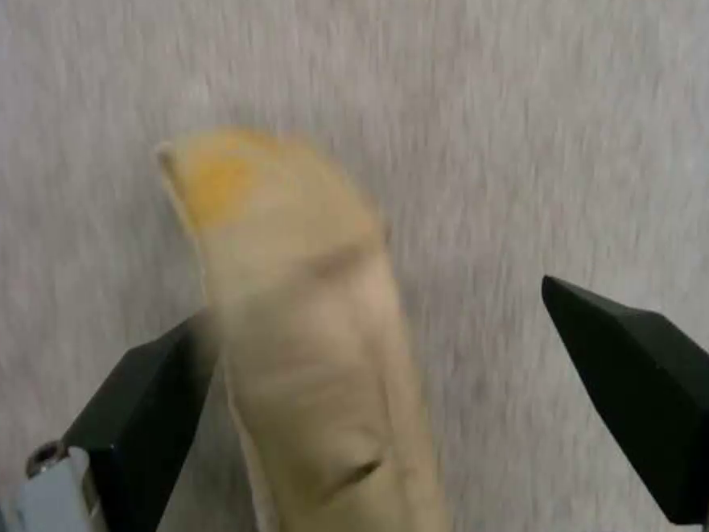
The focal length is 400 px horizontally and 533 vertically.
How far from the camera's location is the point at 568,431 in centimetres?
16.7

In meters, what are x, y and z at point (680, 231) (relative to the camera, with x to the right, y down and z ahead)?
(0.165, -0.013, 0.199)

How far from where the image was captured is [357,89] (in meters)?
0.154

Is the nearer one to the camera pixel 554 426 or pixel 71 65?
pixel 71 65

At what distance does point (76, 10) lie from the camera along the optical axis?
0.126 m

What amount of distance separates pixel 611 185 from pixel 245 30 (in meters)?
0.173

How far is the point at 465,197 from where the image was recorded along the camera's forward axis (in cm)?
16.5

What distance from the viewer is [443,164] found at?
0.163m

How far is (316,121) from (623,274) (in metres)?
0.149

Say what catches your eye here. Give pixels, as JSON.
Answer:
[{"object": "paper bag", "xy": [306, 332]}]

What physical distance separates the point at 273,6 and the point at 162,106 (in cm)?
5.0

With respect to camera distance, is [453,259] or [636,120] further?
[636,120]

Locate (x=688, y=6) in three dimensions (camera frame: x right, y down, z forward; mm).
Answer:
(201, -117, 235)

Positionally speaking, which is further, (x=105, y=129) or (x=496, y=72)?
(x=496, y=72)

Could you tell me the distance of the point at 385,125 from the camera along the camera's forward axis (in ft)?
0.511

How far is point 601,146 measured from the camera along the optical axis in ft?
0.628

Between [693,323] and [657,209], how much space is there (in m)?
0.045

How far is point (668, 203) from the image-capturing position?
0.655ft
